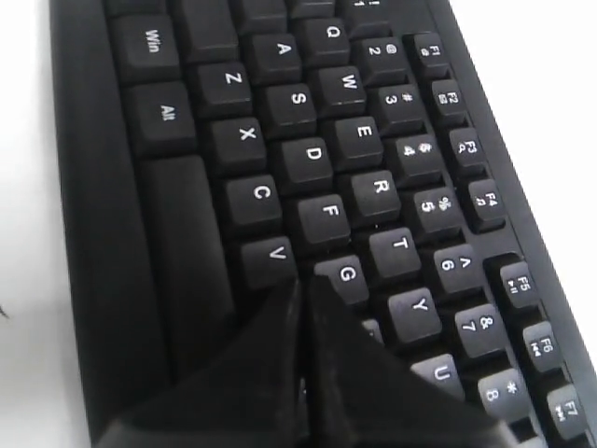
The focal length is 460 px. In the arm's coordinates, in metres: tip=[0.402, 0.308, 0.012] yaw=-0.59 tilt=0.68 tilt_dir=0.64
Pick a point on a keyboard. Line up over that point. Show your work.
Keyboard: pixel (254, 145)
Spot straight below the gripper: (297, 333)
Offset right in the image ≈ -0.014 m
Offset up in the image ≈ 0.055 m
Image right, in the arm's axes = (cos(yaw), sin(yaw)) = (cos(-0.59), sin(-0.59)) = (0.831, -0.556)
Image up, in the arm's axes = (-sin(yaw), cos(yaw)) = (0.556, 0.831)
Move = offset right × image right + offset up × image up = -0.014 × (0.831, -0.556) + 0.055 × (0.556, 0.831) = (0.019, 0.053) m
New position = tip + move = (0.402, 0.308) + (0.019, 0.053) = (0.421, 0.361) m
Distance to move = √(0.019² + 0.053²) = 0.056 m
Already lined up (within 0.02 m)? 0.056 ≥ 0.02, so no
